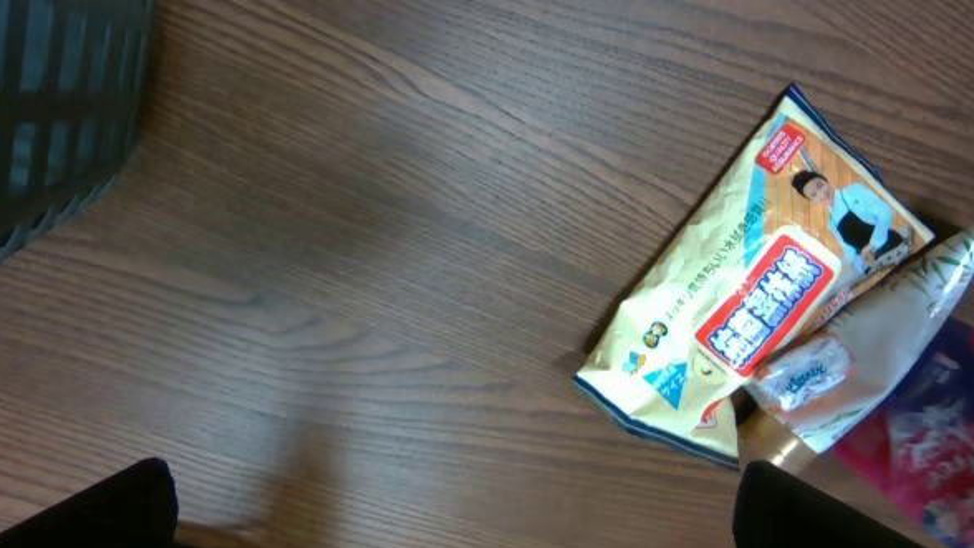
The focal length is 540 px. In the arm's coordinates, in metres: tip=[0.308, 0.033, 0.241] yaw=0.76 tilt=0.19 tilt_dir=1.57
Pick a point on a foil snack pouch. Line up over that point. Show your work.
Foil snack pouch: pixel (800, 230)
Spot straight below the gripper: (394, 226)
Offset right in the picture ≈ 0.248 m
Offset up in the picture ≈ 0.002 m
Picture right, in the arm's axes = (cos(yaw), sin(yaw)) = (cos(0.76), sin(0.76)) = (0.725, 0.689)
Picture up, in the arm's axes = (-sin(yaw), cos(yaw)) = (-0.689, 0.725)
Move = offset right * picture right + offset up * picture up = 0.248 * (0.725, 0.689) + 0.002 * (-0.689, 0.725) = (0.178, 0.172) m
Goal = tip + move = (0.308, 0.033) + (0.178, 0.172) = (0.486, 0.205) m
Distance to move = sqrt(0.178^2 + 0.172^2) = 0.248 m
Already lined up (within 0.02 m)? 0.248 >= 0.02, so no
